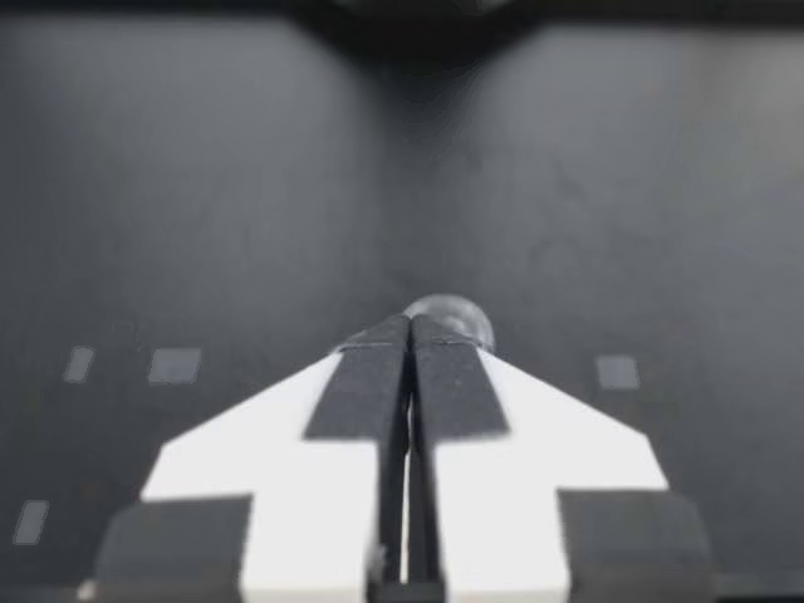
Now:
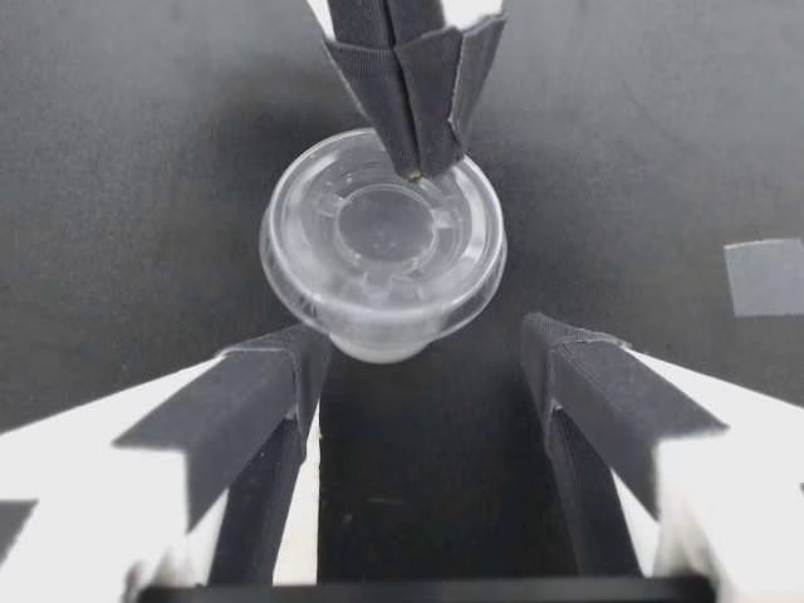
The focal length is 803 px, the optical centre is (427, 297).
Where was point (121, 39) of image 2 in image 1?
[320, 267]
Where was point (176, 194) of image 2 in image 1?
[346, 332]
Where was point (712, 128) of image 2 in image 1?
[589, 314]
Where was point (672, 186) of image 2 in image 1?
[570, 337]
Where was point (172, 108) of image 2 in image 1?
[344, 296]
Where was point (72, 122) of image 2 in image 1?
[298, 300]
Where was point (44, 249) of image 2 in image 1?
[286, 352]
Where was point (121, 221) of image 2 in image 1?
[321, 342]
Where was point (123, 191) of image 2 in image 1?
[322, 330]
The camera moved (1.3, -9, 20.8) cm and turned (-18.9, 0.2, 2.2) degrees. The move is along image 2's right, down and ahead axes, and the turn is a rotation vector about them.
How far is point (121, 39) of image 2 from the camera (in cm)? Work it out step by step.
In image 1: (320, 267)
Lens distortion: small
Corrected for the turn = (320, 267) rotated by (18.9, -0.2, -2.2) degrees = (303, -7)
Parallax in x = 303 - 121 = 182 px
Pixels from centre = 303 - 427 = -124 px
Depth = (focal length · move right - pixels from centre · move ahead) / parallax = (803 · 1.3 - (-124) · 20.8) / 182 = (1043.9 - (-2579.2)) / 182 = 3623.1 / 182 = 19.9 cm
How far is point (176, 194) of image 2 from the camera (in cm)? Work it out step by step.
In image 1: (346, 332)
Lens distortion: small
Corrected for the turn = (346, 332) rotated by (18.9, -0.2, -2.2) degrees = (336, 64)
Parallax in x = 336 - 176 = 160 px
Pixels from centre = 336 - 427 = -91 px
Depth = (focal length · move right - pixels from centre · move ahead) / parallax = (803 · 1.3 - (-91) · 20.8) / 160 = (1043.9 - (-1892.8)) / 160 = 2936.7 / 160 = 18.4 cm
